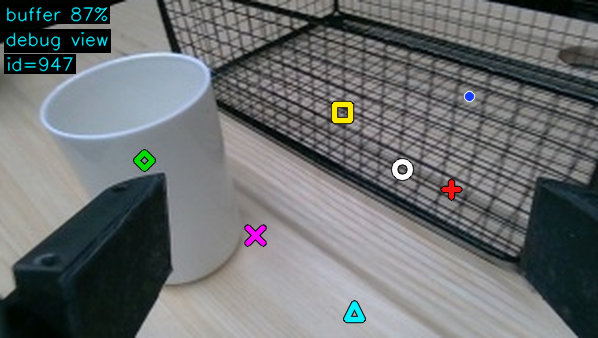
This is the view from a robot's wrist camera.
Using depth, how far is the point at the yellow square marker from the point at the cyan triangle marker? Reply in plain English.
It comes to 0.168 meters.
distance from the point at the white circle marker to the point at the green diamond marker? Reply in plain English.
Looks like 0.170 meters.
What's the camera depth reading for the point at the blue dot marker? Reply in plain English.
Estimated at 0.338 meters.
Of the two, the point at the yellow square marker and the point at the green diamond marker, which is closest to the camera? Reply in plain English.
The point at the green diamond marker is nearer the lens.
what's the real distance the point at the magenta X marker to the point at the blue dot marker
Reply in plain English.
~0.205 meters
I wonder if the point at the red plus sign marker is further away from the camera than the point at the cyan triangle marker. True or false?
True.
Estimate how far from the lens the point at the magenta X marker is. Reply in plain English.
Roughly 0.253 meters from the viewpoint.
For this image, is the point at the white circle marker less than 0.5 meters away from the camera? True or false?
True.
